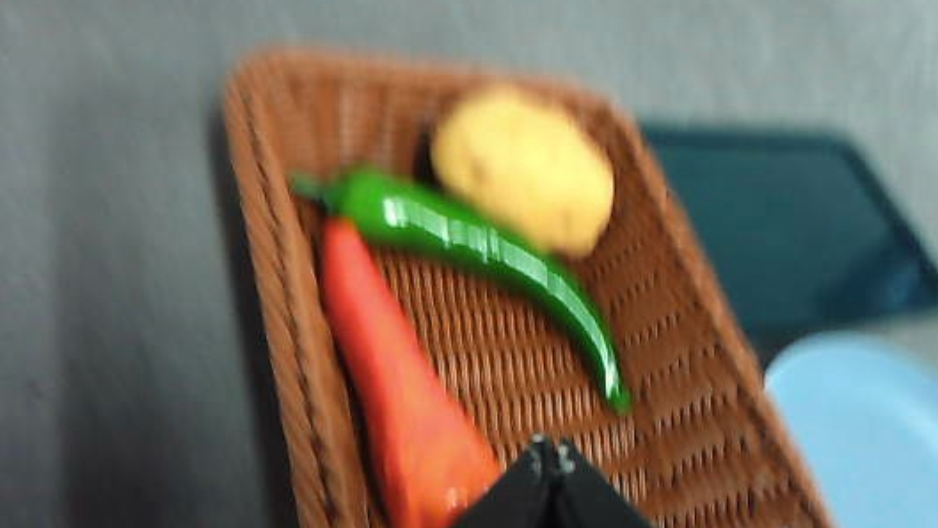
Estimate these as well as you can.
Measured sideways from the fingers, the position of the brown wicker basket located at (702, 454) is 6.3 cm right.
The camera's distance to the brown wicker basket comes out to 33.9 cm.
